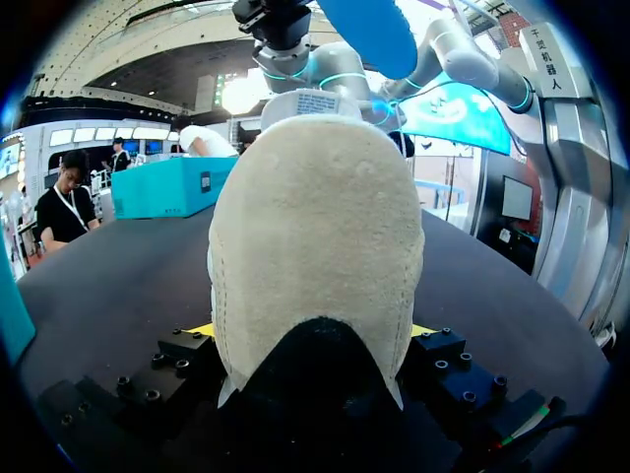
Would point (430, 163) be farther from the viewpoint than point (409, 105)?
Yes
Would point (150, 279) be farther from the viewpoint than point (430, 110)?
No
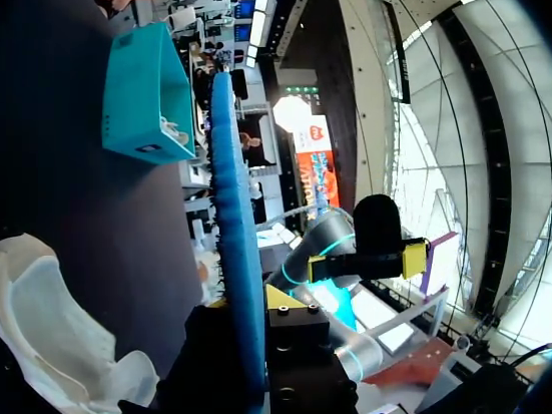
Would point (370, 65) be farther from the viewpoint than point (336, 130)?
No
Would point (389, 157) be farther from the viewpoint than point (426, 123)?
Yes
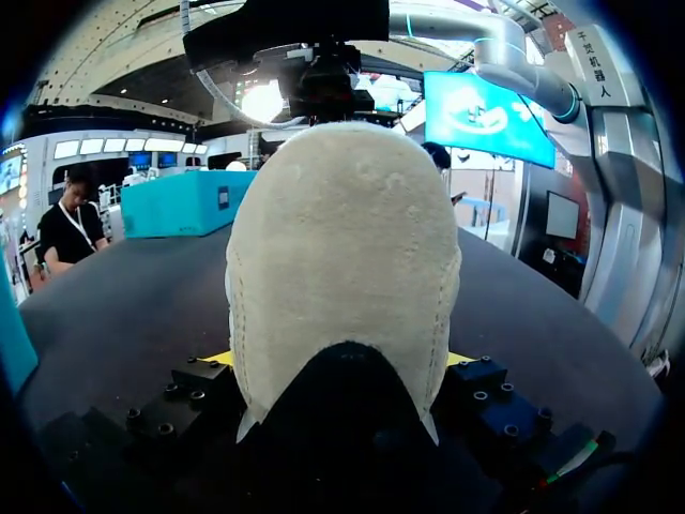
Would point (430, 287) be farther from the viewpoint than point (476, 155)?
No
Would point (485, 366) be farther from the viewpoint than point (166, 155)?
No
